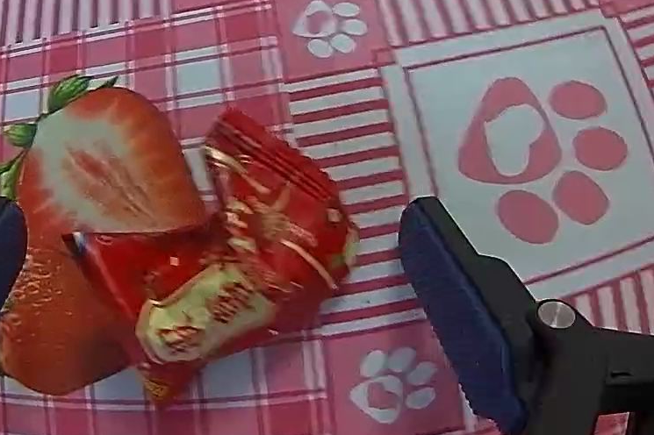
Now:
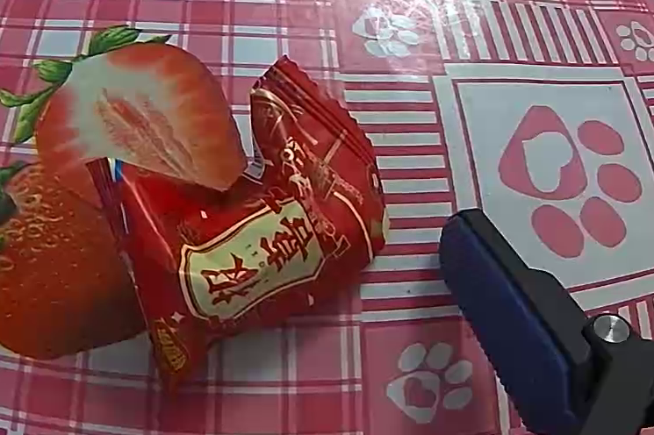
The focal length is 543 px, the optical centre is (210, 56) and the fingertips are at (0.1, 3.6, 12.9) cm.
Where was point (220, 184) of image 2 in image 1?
[179, 223]
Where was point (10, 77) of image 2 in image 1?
out of view
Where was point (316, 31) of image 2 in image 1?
[257, 41]
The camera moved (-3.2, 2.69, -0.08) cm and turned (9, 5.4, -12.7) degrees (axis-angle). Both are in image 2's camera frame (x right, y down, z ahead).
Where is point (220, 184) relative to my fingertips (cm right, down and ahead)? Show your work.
Same point in image 1: (179, 223)
Lens distortion: small
Without the rotation = (179, 223) rotated by (-9, -5.4, 12.7) degrees = (75, 306)
Parallax in x = 75 − 220 = -145 px
Pixels from centre = 75 − 210 = -135 px
Depth = (focal length × move right − pixels from centre × move ahead) ÷ parallax = (543 × (-3.2) − (-135) × (-0.08)) ÷ (-145) = (-1737.6 − 10.8) ÷ (-145) = -1748.4 ÷ (-145) = 12.1 cm
Right of the camera = (x − centre x) × depth ÷ focal length = (220 − 210) × 12.1 ÷ 543 = 0.2 cm
Down from the camera = (y − centre y) × depth ÷ focal length = (184 − 56) × 12.1 ÷ 543 = 2.9 cm
From the fingertips = (right, down, depth) − fingertips = (0.2, 2.9, 12.1) − (0.1, 3.6, 12.9) = (0.1, -0.7, -0.8) cm
If I closed now, would that point be between the fingertips? yes
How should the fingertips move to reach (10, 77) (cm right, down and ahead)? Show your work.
Same point in image 1: out of view, so can't triangulate
Depth by eye ≈ 13.7 cm
Right of the camera ≈ -5.3 cm
Down from the camera ≈ 0.6 cm
From the fingertips = (right, down, depth) − fingertips = (-5.3, 0.6, 13.7) − (0.1, 3.6, 12.9) = (-5.4, -3.0, 0.8) cm
If I closed now, would that point be between the fingertips? no
